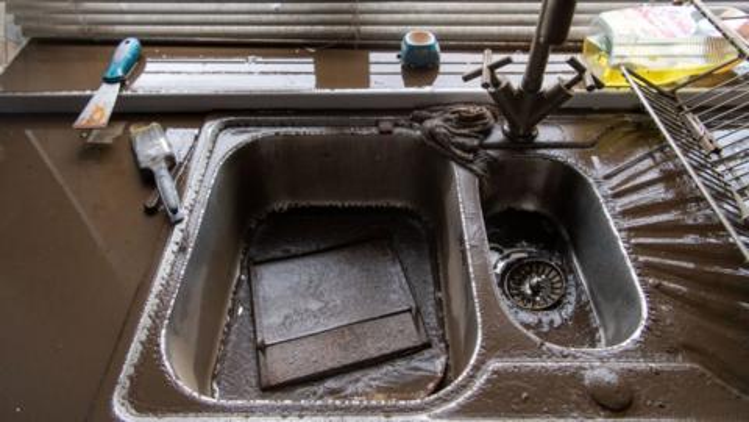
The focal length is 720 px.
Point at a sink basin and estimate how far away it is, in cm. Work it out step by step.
Location: (322, 246)
Endpoints: (172, 296), (462, 249)
Span in the image = √((462 − 172)² + (296 − 249)²) = 294 px
Actual span ≈ 36.3 cm
Distance = focal length × actual span ÷ span in the image = 720 × 36.3 ÷ 294 = 88.9 cm
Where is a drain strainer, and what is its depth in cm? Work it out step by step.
Location: (534, 283)
Endpoints: (503, 278), (564, 288)
Span in the image = √((564 − 503)² + (288 − 278)²) = 62 px
Actual span ≈ 7.5 cm
Distance = focal length × actual span ÷ span in the image = 720 × 7.5 ÷ 62 = 87.1 cm
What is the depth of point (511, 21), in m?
1.008
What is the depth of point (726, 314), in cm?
71.0
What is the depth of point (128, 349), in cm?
69.2
